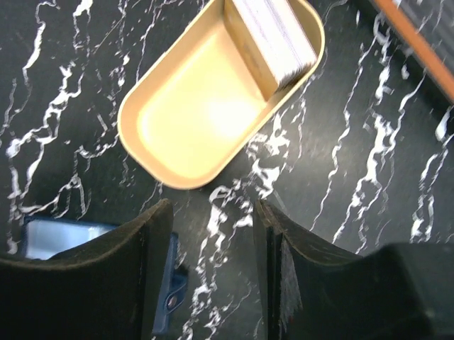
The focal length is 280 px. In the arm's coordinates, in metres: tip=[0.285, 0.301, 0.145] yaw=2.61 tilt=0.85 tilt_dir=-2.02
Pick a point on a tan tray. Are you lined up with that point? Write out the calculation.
Tan tray: at (197, 106)
Spot straight below the gripper: (227, 185)
Gap right in the picture: about -0.029 m
Gap up in the picture: about 0.077 m
Picture right, in the arm's axes = (cos(yaw), sin(yaw)) = (cos(2.61), sin(2.61)) = (-0.862, 0.507)
Picture up, in the arm's axes = (-sin(yaw), cos(yaw)) = (-0.507, -0.862)
Move = gap right * picture right + gap up * picture up = -0.029 * (-0.862, 0.507) + 0.077 * (-0.507, -0.862) = (-0.014, -0.081) m
Target = tip + move = (0.285, 0.301) + (-0.014, -0.081) = (0.271, 0.220) m
Length of the move = sqrt((-0.014)^2 + (-0.081)^2) = 0.082 m
Lined up (within 0.02 m)? 0.082 >= 0.02, so no
